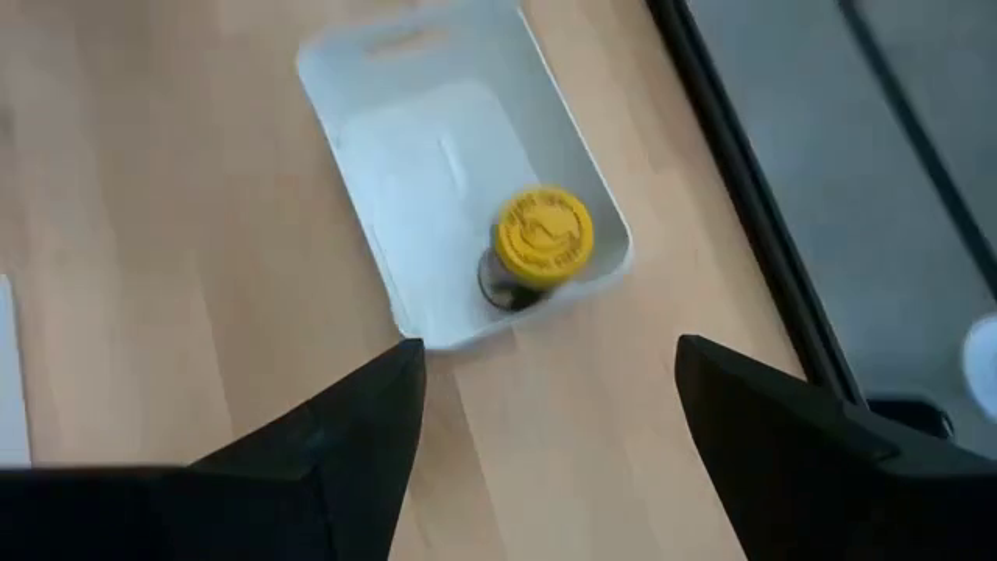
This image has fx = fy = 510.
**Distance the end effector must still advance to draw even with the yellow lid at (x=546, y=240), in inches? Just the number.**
5.6

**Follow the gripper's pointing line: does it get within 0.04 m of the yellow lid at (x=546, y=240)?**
Yes

